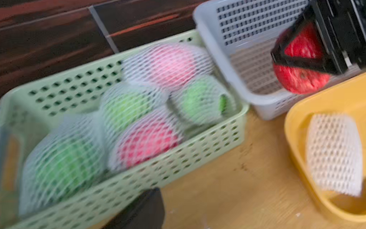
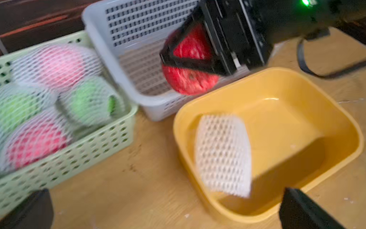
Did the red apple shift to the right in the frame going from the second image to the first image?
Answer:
yes
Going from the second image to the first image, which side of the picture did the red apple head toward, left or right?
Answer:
right
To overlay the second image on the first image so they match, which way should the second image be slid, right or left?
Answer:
right
